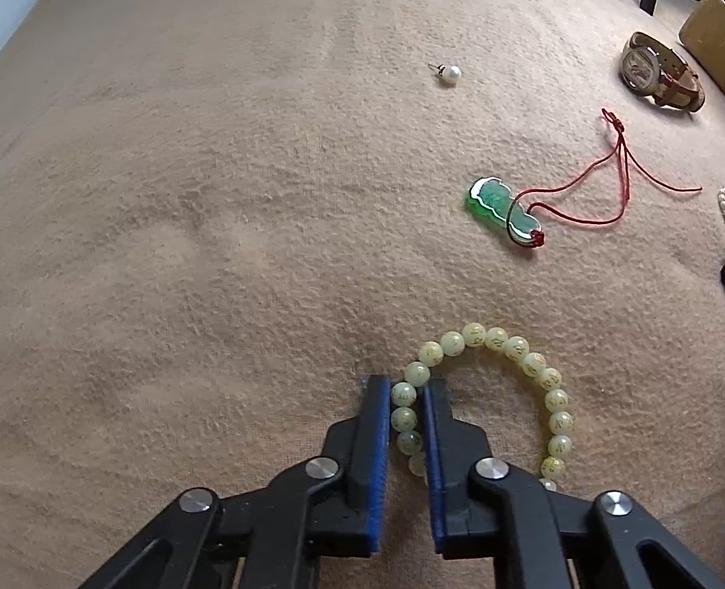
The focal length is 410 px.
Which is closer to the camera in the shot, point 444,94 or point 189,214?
point 189,214

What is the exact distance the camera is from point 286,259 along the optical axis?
133 millimetres

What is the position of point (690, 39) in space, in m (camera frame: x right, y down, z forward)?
(0.256, -0.207, 0.193)

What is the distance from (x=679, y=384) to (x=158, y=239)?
0.204 metres

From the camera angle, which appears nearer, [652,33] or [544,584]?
[544,584]

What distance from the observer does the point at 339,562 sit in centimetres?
10.2

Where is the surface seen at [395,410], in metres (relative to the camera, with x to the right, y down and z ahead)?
(0.009, 0.034, 0.116)

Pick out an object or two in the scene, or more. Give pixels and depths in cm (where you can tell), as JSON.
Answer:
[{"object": "tan cloth", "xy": [172, 240], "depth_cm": 13.5}, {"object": "small pearl earring", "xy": [452, 71], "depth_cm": 16.3}, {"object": "watch", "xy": [659, 70], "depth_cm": 15.7}, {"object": "green pendant", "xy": [501, 211], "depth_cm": 13.8}, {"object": "pale green bead bracelet", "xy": [495, 392]}]

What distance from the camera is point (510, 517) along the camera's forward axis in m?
0.060

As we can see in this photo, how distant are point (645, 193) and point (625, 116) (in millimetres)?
53

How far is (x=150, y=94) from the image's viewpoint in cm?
16.2

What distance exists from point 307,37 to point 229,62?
0.137 ft

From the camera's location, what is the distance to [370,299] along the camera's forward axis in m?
0.129

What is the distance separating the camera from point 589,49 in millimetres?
186

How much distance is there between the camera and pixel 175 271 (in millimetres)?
131

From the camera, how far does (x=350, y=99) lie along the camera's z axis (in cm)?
16.0

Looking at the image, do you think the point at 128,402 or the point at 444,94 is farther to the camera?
the point at 444,94

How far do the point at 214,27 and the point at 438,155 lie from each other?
155mm
